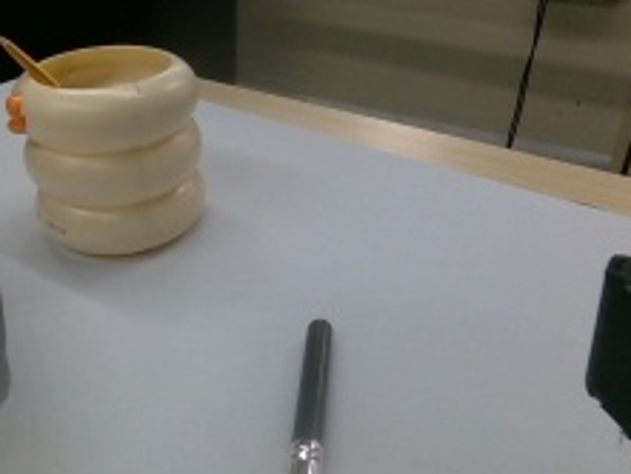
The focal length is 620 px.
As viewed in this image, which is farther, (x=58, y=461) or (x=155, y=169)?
(x=155, y=169)

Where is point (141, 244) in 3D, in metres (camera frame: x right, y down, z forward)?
(-0.098, 0.004, 0.341)

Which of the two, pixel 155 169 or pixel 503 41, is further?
pixel 503 41

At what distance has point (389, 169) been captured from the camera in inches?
17.58

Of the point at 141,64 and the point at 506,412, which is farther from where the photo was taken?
the point at 141,64

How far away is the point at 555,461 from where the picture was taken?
24.0 cm

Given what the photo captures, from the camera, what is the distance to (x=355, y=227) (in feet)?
1.242

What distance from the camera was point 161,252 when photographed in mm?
351

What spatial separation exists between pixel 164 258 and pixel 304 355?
11.5cm

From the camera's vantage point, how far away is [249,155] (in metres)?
0.463

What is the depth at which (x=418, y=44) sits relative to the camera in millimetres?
1544

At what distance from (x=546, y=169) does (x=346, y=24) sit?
1.232 metres

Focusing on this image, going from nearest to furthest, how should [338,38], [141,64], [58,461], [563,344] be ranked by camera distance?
1. [58,461]
2. [563,344]
3. [141,64]
4. [338,38]

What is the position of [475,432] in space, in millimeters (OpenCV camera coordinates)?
(61, 76, 250)

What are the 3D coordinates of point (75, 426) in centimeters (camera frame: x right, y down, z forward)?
(-9.8, 7.8, 24.3)

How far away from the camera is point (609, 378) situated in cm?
9.3

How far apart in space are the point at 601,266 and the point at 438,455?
164 mm

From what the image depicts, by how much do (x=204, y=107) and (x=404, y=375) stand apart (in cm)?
35.2

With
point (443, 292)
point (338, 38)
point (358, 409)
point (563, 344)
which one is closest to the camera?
point (358, 409)

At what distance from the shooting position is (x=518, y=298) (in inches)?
12.71

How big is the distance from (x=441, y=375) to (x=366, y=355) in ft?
0.108

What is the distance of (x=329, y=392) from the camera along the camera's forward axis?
0.869 feet

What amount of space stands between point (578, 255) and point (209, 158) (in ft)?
0.832
